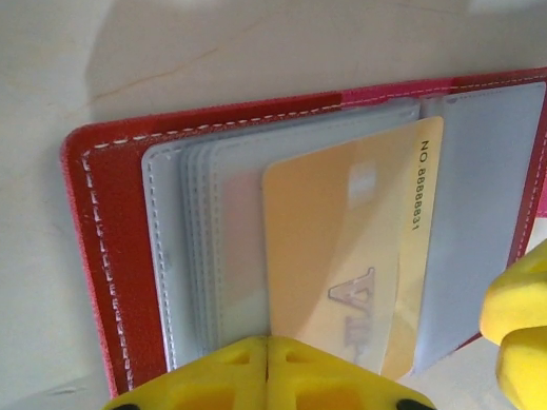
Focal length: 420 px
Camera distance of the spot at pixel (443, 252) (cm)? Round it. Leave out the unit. 13
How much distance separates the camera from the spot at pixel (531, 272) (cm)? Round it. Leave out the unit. 10
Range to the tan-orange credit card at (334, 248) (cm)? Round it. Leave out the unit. 9
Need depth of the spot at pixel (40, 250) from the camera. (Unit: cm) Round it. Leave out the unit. 7
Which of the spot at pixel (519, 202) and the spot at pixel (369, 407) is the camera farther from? spot at pixel (519, 202)
